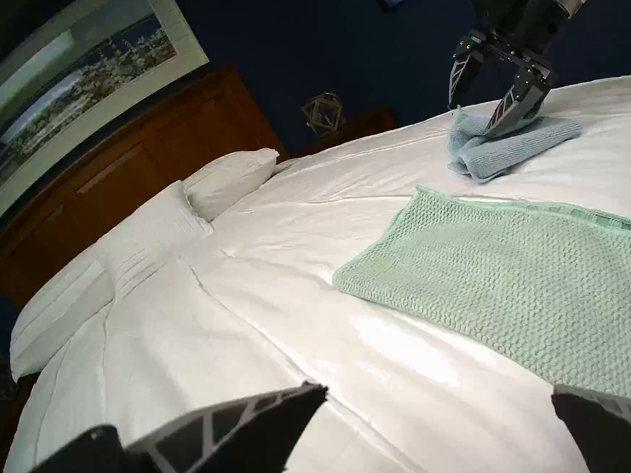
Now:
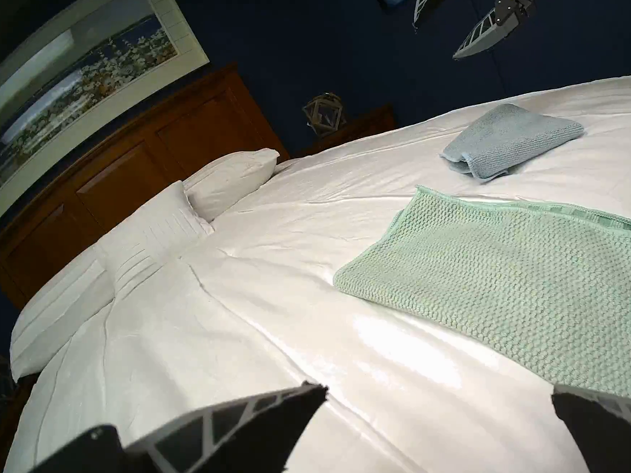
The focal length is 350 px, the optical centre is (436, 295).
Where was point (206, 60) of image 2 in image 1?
[206, 61]
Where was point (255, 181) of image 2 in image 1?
[255, 181]
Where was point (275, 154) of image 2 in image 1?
[275, 154]
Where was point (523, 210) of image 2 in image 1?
[522, 210]
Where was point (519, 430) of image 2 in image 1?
[517, 428]
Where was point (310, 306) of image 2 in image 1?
[309, 306]
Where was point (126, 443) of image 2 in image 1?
[126, 443]
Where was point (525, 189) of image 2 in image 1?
[524, 189]
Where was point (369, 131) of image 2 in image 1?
[368, 131]
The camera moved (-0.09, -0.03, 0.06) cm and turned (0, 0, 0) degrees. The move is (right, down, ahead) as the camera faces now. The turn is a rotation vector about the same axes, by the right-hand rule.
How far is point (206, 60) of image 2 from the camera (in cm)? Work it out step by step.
Match in image 1: (206, 61)
Lens distortion: too large to triangulate
Depth ≈ 159.1 cm
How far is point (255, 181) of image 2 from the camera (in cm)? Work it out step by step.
Match in image 1: (255, 181)
Lens distortion: too large to triangulate
Depth ≈ 124.3 cm
